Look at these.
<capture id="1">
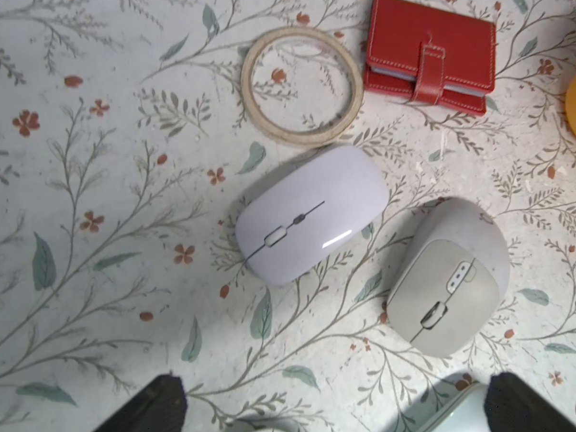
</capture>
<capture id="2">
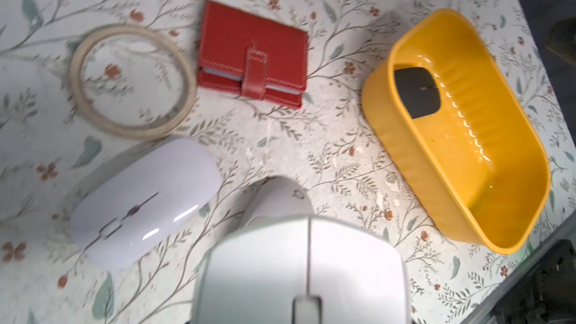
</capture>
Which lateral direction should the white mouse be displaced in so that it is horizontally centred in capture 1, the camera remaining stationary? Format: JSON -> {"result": "left"}
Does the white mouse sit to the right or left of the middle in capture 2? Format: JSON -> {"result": "left"}
